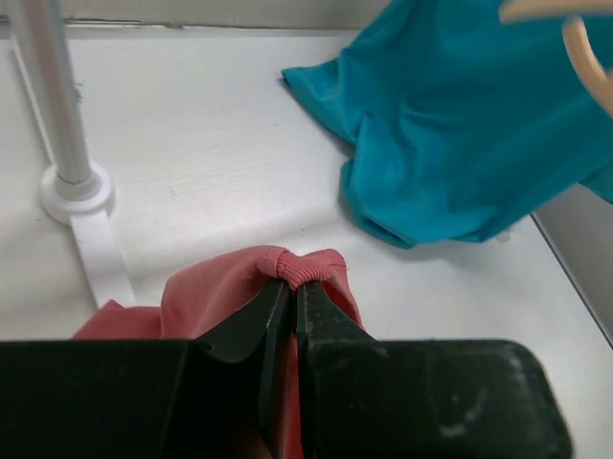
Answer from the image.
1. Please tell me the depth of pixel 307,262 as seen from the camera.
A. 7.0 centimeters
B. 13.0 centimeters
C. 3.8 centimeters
B. 13.0 centimeters
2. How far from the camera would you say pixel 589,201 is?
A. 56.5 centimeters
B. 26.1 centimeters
A. 56.5 centimeters
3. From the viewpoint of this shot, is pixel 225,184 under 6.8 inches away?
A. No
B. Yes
A. No
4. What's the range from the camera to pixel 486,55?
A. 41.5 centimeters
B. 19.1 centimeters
A. 41.5 centimeters
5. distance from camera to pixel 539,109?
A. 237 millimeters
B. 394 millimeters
B. 394 millimeters
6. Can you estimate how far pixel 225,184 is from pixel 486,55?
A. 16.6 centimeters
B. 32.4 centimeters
B. 32.4 centimeters
